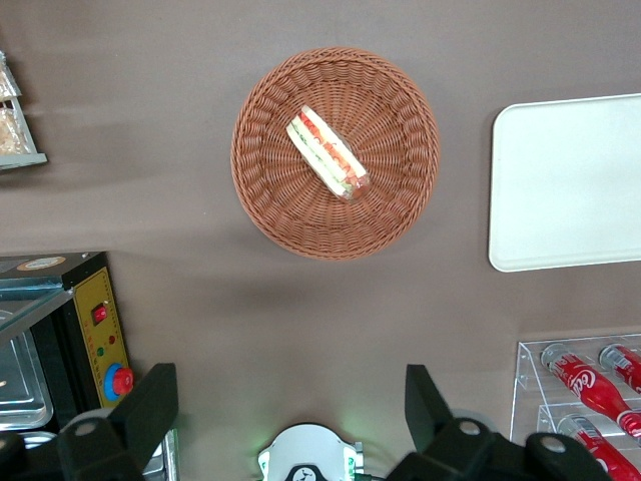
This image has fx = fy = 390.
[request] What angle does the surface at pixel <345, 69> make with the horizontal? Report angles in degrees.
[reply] 62°
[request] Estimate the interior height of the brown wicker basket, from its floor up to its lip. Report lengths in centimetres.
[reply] 4.6 cm
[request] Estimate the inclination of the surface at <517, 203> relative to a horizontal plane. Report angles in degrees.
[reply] 0°
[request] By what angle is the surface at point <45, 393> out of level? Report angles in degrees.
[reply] 30°
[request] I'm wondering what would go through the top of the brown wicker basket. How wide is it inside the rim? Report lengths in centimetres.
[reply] 27.4 cm
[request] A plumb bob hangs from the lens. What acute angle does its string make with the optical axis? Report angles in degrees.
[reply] 16°
